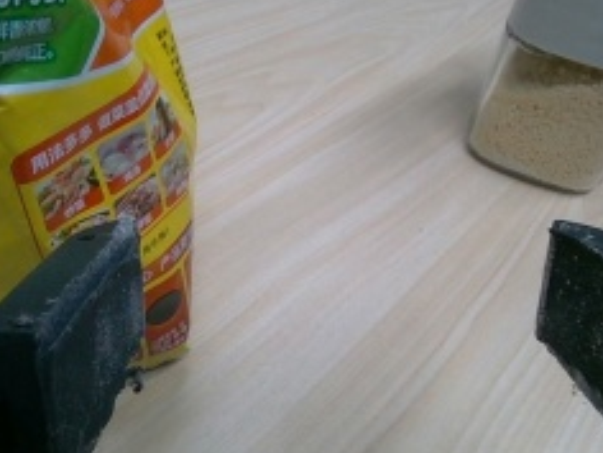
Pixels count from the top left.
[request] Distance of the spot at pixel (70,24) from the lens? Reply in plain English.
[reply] Measured from the camera, the spot at pixel (70,24) is 10.1 cm away.
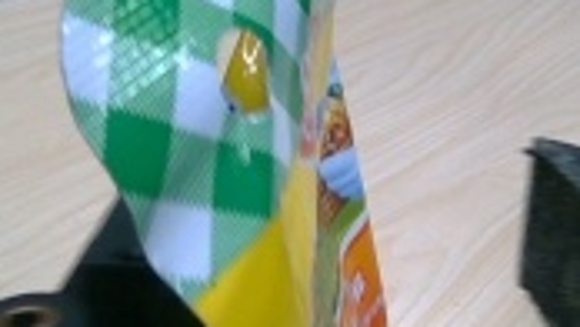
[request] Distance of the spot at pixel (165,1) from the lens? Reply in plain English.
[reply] Measured from the camera, the spot at pixel (165,1) is 4.7 cm away.
